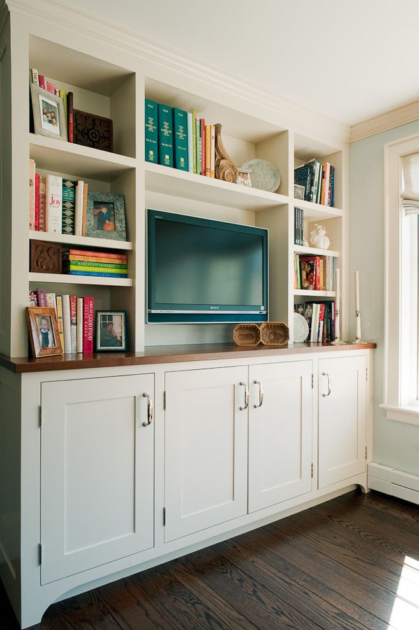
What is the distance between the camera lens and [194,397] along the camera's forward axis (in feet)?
6.61

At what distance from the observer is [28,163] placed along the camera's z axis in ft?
5.86

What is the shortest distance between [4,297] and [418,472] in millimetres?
2572

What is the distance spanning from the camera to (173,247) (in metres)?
2.36

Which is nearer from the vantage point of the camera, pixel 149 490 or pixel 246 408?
pixel 149 490

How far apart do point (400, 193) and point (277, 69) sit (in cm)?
113

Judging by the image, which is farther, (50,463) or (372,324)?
(372,324)

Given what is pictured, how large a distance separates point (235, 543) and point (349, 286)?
1881 mm

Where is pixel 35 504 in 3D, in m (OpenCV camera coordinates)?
(-0.64, 0.69, 1.57)

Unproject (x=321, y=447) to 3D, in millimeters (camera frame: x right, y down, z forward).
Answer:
(680, 803, 2607)

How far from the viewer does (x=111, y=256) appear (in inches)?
82.7

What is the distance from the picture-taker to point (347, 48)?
2.14m

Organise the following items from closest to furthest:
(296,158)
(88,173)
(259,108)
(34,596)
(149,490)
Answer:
(34,596)
(149,490)
(88,173)
(259,108)
(296,158)

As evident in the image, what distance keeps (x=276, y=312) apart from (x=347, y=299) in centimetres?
62

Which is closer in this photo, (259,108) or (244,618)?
(244,618)

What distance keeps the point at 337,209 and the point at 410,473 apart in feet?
6.01

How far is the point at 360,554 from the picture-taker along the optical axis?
82.4 inches

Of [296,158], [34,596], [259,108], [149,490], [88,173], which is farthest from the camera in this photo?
[296,158]

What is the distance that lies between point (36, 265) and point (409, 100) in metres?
2.41

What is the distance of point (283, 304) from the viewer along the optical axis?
2.83 m

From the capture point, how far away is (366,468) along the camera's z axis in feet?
9.52

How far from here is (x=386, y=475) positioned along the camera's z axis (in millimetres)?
2809

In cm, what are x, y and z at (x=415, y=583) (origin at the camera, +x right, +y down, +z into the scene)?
(89, 116, 186)
